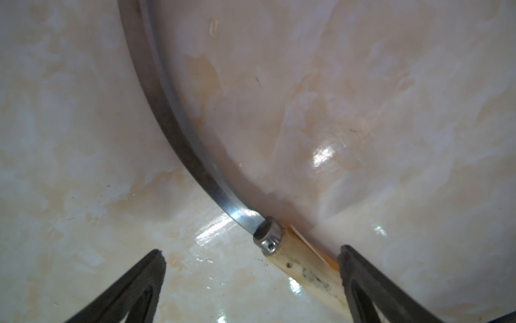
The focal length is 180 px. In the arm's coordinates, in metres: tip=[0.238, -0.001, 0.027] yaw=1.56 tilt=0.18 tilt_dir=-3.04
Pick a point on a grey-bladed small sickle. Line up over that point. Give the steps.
Grey-bladed small sickle: at (146, 52)
Where the gripper would land: (253, 247)
Error right in the image ≈ -0.051 m
Error up in the image ≈ 0.094 m
Image right, in the arm's axes = (cos(yaw), sin(yaw)) = (cos(1.56), sin(1.56)) = (0.011, 1.000)
Image up, in the arm's axes = (-sin(yaw), cos(yaw)) = (-1.000, 0.011)
Move = error right × image right + error up × image up = -0.051 × (0.011, 1.000) + 0.094 × (-1.000, 0.011) = (-0.095, -0.050) m
New position = tip + move = (0.238, -0.001) + (-0.095, -0.050) = (0.143, -0.051) m
Length of the move = √((-0.095)² + (-0.050)²) = 0.107 m
Lined up to begin with (within 0.02 m)? 0.107 ≥ 0.02, so no
